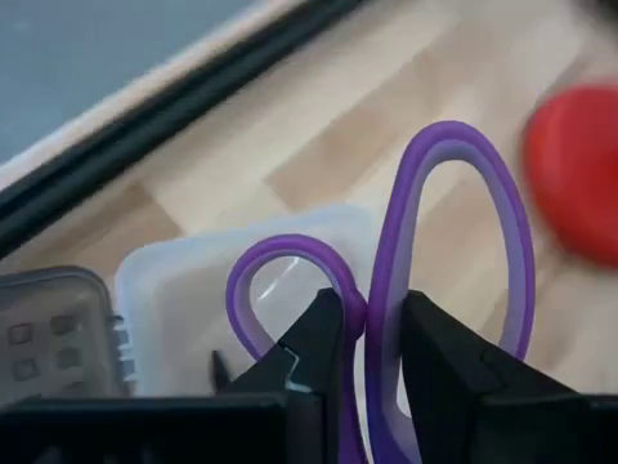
**Can you see whether the spot at pixel (341, 107) or the spot at pixel (345, 358) is farther from the camera?
Options: the spot at pixel (345, 358) | the spot at pixel (341, 107)**
the spot at pixel (341, 107)

**Find the distance between the spot at pixel (126, 156) and the camera.
Options: 43.2 centimetres | 22.7 centimetres**
22.7 centimetres

**Now determine: the spot at pixel (600, 166) or the spot at pixel (218, 242), which is farther from the camera?
Options: the spot at pixel (600, 166) | the spot at pixel (218, 242)**
the spot at pixel (600, 166)

**How far off is the spot at pixel (229, 239) from whoever took this picture?
Options: 22.9 centimetres | 11.8 centimetres**
22.9 centimetres

**Checking: how far is the spot at pixel (195, 308) from my camera right now?
Options: 86.2 centimetres | 21.8 centimetres | 43.3 centimetres**
21.8 centimetres

